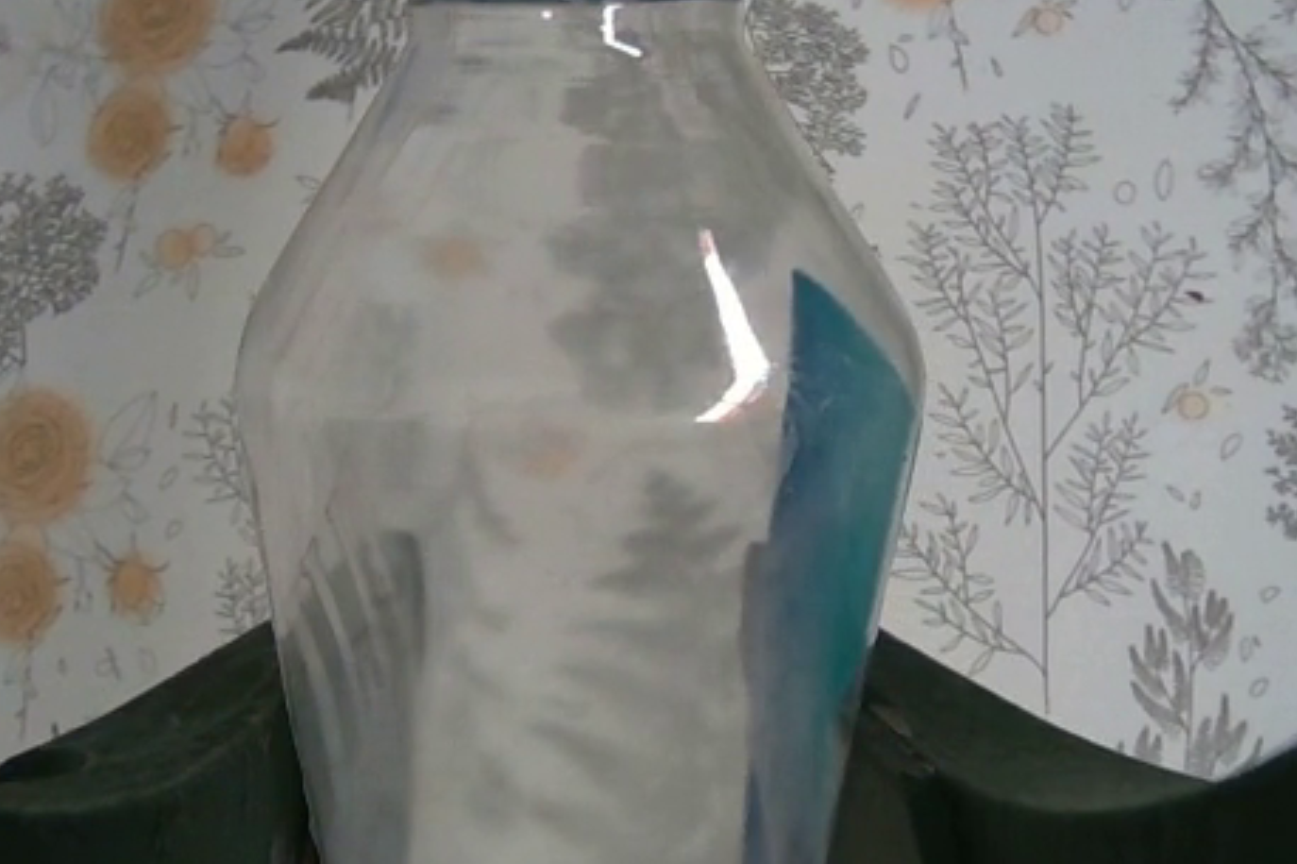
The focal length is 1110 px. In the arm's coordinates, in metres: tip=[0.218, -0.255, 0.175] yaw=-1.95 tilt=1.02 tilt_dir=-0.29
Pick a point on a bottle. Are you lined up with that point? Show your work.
Bottle: pixel (570, 448)
Spot straight below the gripper: (581, 558)
Offset right in the picture ~ 0.010 m
Offset up in the picture ~ 0.006 m
Picture right, in the arm's axes = (cos(yaw), sin(yaw)) = (cos(-1.95), sin(-1.95)) = (-0.370, -0.929)
Picture up, in the arm's axes = (-sin(yaw), cos(yaw)) = (0.929, -0.370)
Move = offset right * picture right + offset up * picture up = 0.010 * (-0.370, -0.929) + 0.006 * (0.929, -0.370) = (0.002, -0.012) m
New position = tip + move = (0.218, -0.255) + (0.002, -0.012) = (0.220, -0.267) m
Length of the move = sqrt(0.002**2 + (-0.012)**2) = 0.012 m
Lined up (within 0.02 m)? 0.012 < 0.02, so yes
